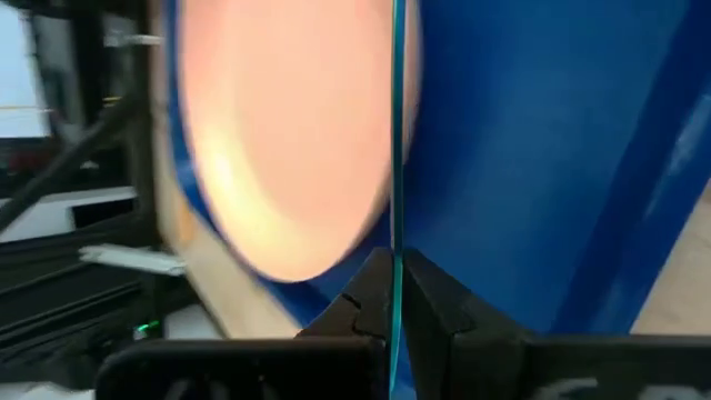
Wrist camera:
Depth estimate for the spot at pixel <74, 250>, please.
Roughly 53.3 centimeters from the viewpoint.
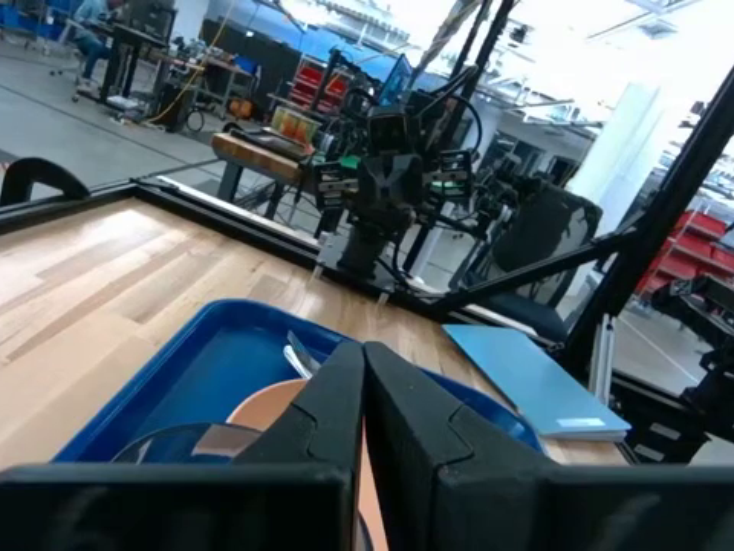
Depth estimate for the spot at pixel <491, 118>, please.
Roughly 523.2 centimeters from the viewpoint.
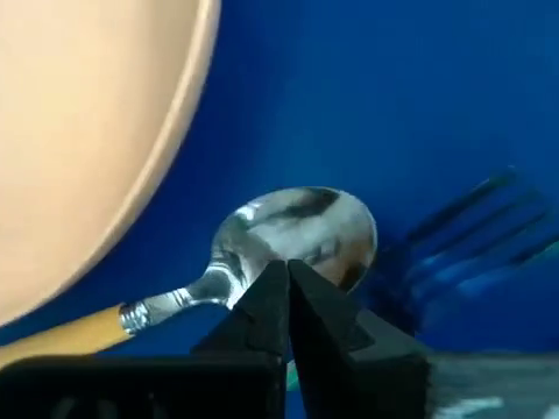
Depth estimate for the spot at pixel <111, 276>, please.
Roughly 15.5 centimeters from the viewpoint.
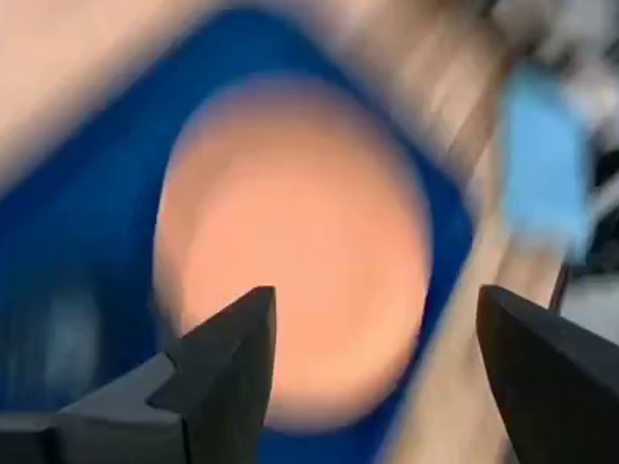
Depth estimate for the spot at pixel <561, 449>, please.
Roughly 7.4 centimeters from the viewpoint.
